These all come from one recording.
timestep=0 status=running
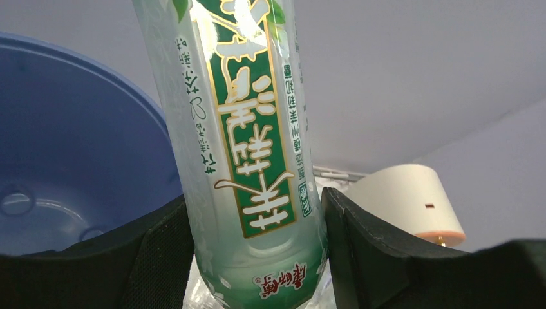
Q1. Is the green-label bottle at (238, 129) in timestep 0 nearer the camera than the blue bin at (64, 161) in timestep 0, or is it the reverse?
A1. The green-label bottle.

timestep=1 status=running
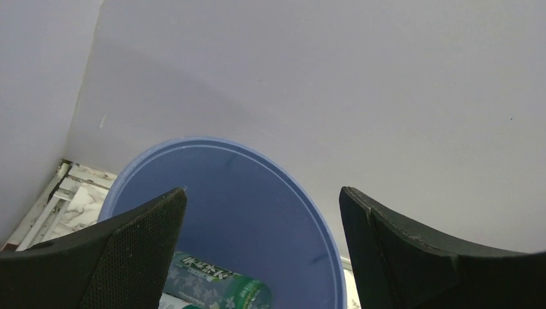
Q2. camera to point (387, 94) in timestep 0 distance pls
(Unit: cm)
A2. About 57.6cm.

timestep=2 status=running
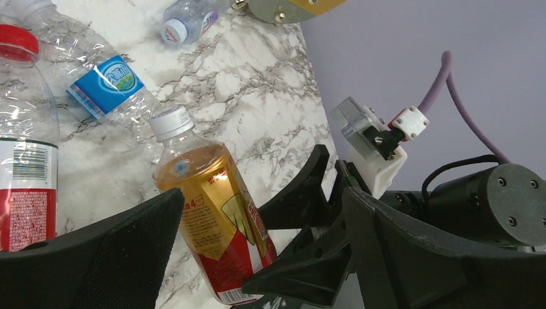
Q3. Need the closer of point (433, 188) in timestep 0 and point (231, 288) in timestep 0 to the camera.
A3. Point (231, 288) in timestep 0.

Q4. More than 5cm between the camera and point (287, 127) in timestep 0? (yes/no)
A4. Yes.

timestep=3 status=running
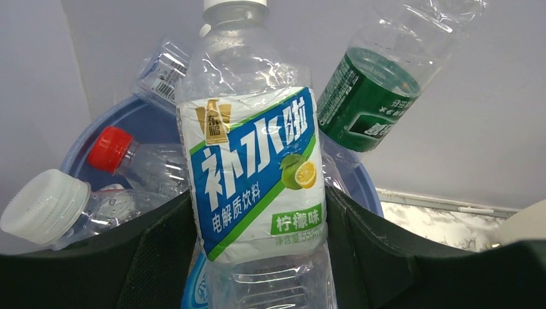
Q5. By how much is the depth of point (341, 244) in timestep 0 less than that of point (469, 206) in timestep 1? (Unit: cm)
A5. 52.3cm.

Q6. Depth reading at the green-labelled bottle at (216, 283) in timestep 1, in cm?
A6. About 32.9cm.

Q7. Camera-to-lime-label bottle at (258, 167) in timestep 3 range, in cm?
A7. About 10.8cm.

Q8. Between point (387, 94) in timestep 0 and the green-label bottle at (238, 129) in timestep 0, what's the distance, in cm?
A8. About 55.6cm.

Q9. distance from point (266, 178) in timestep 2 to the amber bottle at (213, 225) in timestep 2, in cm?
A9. About 32.5cm.

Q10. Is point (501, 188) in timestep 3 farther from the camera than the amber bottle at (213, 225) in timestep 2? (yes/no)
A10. Yes.

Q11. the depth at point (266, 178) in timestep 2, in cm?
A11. About 54.4cm.

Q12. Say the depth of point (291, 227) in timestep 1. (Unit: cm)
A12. About 35.8cm.

